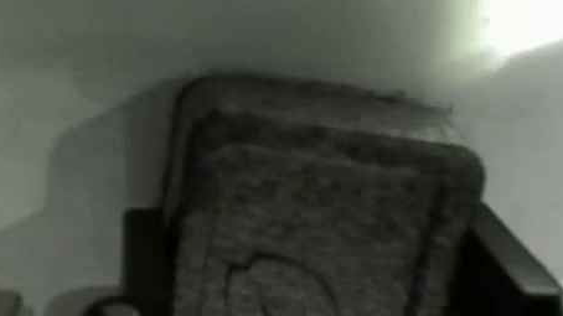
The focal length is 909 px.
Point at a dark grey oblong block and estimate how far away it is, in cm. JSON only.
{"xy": [313, 219], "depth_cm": 15.0}
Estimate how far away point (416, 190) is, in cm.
15.0
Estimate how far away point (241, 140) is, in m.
0.149
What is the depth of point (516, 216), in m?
0.174
